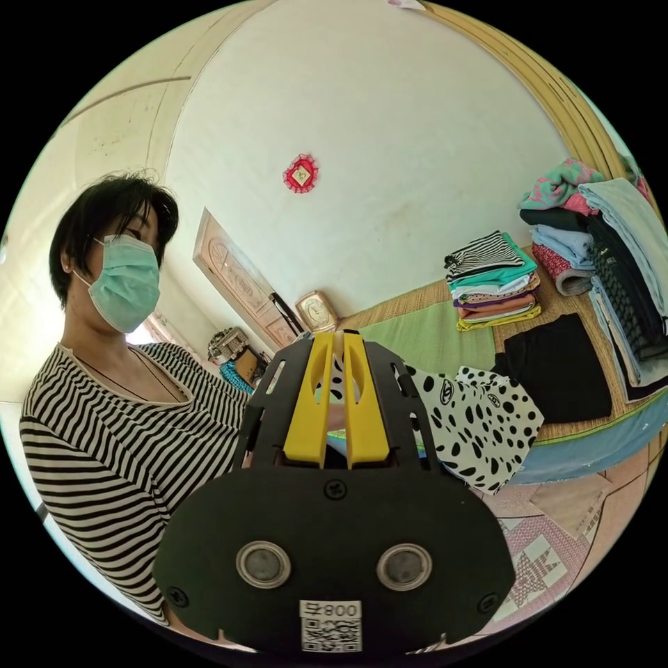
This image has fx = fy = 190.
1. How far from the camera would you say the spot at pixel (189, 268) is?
207.7 cm.
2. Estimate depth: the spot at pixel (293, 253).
129.3 cm.
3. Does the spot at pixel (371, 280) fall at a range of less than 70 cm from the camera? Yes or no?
No.
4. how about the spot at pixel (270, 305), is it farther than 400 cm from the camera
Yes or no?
No.
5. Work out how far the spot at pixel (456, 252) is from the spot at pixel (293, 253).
104.6 cm.
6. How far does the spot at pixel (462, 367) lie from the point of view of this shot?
50.3 cm.
